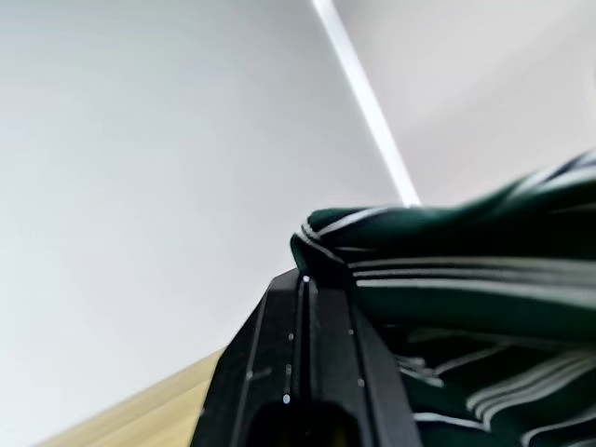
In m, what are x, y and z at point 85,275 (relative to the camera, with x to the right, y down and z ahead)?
(-0.394, 0.060, 0.512)

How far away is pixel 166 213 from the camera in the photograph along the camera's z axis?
1.970 feet

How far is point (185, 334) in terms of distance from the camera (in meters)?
0.590

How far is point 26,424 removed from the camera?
441 mm

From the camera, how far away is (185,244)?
0.614 m

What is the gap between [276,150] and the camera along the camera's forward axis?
0.770 m

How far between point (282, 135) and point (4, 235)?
0.620 m

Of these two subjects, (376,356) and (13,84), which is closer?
(376,356)

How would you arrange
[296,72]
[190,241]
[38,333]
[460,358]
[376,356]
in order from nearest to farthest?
[376,356] < [460,358] < [38,333] < [190,241] < [296,72]

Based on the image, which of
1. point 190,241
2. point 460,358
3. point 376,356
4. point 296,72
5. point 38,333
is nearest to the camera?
point 376,356

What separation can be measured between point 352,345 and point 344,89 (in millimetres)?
1033

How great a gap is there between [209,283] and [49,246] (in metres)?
0.286

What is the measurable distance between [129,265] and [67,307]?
0.383 feet

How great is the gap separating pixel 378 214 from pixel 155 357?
0.614 metres

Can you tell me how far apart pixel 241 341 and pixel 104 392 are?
24.06 inches

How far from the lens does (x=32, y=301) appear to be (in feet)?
1.537

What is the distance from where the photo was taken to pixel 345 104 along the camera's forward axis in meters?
0.936

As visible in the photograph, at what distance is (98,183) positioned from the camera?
1.783 feet

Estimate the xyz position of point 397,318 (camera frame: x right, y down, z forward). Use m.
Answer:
(0.028, 0.023, 0.083)

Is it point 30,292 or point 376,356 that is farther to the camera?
point 30,292

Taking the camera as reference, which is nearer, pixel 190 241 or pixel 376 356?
pixel 376 356

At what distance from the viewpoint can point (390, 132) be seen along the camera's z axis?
0.997 m

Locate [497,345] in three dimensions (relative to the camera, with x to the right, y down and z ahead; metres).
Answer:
(0.051, 0.027, 0.074)
